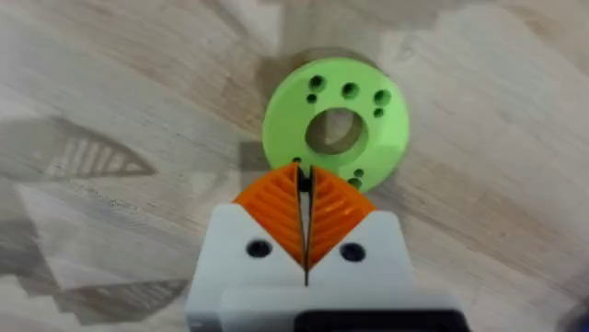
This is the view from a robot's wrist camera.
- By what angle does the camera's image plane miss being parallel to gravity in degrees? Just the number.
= 62
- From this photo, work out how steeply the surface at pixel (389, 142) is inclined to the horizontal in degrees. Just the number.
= 9
